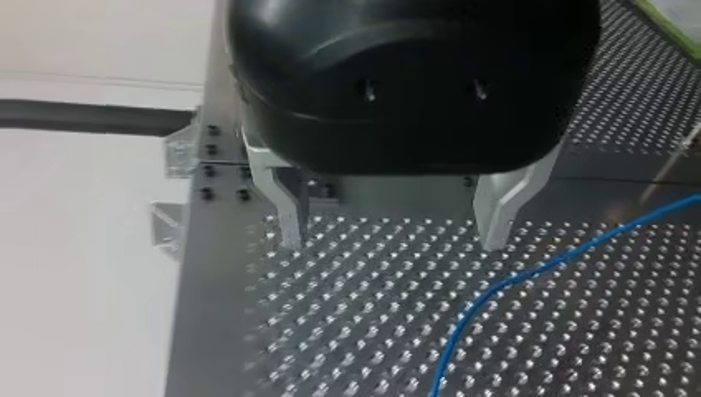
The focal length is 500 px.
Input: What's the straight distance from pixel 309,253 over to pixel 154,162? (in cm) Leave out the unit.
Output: 19
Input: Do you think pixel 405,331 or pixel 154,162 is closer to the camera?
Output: pixel 405,331
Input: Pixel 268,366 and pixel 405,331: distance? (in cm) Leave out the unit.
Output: 10
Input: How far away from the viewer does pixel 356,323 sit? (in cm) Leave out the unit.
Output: 36
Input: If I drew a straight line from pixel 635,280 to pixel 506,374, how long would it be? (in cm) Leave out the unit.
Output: 17
